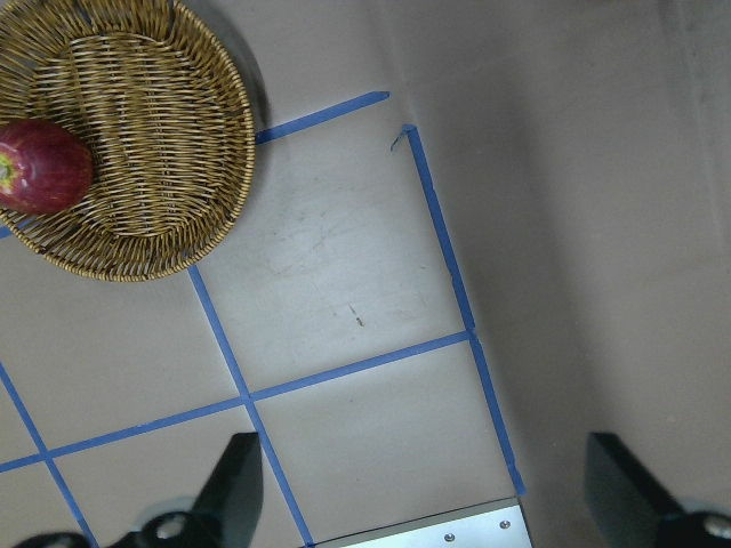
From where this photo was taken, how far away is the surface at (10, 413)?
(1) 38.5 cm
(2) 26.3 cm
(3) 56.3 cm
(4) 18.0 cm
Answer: 3
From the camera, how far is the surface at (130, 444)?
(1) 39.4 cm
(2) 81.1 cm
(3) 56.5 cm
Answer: 3
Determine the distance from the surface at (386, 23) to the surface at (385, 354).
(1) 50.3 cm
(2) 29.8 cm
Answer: 2
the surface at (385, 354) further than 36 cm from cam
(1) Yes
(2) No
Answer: 1
